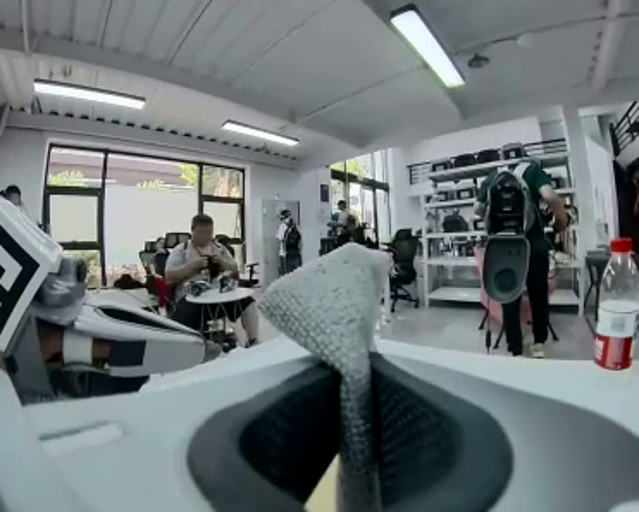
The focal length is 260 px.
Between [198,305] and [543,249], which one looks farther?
[198,305]

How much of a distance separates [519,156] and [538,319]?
7.336 ft

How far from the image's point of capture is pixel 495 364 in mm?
422

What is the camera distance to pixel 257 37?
6.413 feet

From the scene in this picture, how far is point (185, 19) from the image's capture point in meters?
1.643

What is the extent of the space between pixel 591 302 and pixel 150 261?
614.1 centimetres

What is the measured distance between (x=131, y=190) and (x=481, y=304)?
5.835m

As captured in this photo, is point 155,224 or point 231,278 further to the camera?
point 155,224

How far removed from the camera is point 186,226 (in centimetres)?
463.9

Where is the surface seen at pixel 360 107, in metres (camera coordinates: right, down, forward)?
(0.553, -2.121, 3.317)

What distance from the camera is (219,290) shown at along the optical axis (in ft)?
7.024

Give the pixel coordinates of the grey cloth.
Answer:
[331, 304]

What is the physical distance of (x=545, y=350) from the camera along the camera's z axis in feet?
5.442

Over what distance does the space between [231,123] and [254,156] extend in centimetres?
202.1

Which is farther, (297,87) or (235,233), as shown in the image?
(235,233)

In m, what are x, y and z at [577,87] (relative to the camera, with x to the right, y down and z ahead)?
(3.455, -2.230, 2.016)

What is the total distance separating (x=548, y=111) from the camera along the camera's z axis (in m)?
2.468

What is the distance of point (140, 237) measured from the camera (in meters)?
4.103
